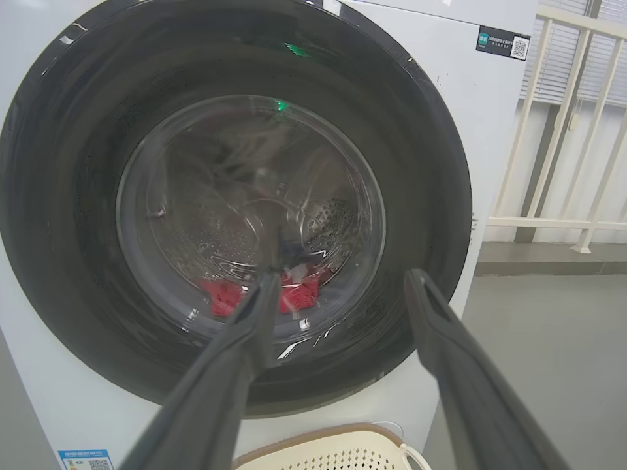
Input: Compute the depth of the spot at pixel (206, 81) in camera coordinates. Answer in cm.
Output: About 30.9 cm
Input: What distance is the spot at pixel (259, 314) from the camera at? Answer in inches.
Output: About 3.4 in
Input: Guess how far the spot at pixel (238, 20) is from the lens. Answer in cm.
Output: About 27.8 cm
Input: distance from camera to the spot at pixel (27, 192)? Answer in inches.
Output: About 12.2 in
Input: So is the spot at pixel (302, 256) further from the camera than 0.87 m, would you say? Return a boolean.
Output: False
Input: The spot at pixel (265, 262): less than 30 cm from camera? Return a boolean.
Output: False
